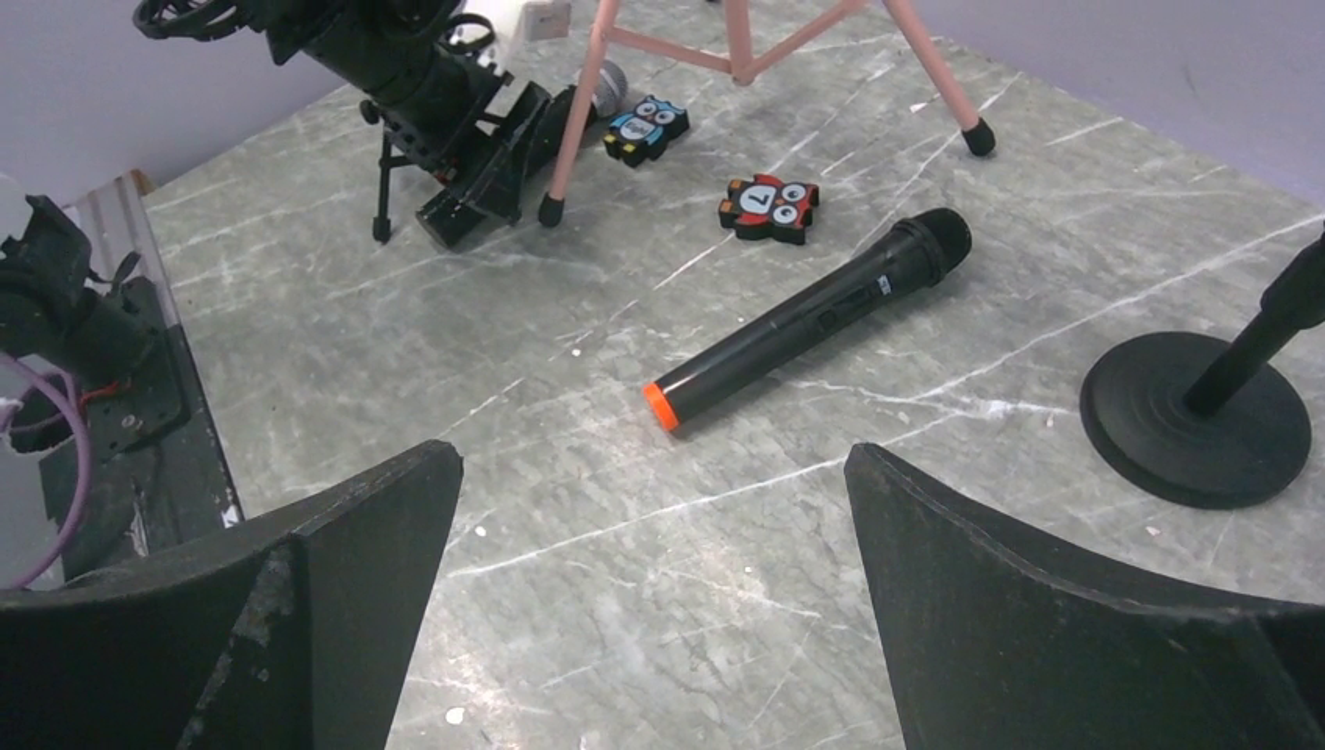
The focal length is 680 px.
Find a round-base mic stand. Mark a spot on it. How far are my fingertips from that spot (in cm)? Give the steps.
Where the fingertips would meet: pixel (648, 457), depth ≈ 14.9 cm
Round-base mic stand: pixel (1194, 413), depth ≈ 37.5 cm
Ahead = object depth - fingertip depth = 37.5 - 14.9 = 22.6 cm
Right of the fingertips ≈ 29.6 cm
Down from the fingertips ≈ 0.4 cm
Distance = √(ahead² + right² + down²) = √(22.6² + 29.6² + 0.4²) = 37.2 cm
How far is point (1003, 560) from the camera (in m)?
0.082
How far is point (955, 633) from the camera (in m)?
0.092
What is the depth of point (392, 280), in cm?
57.6
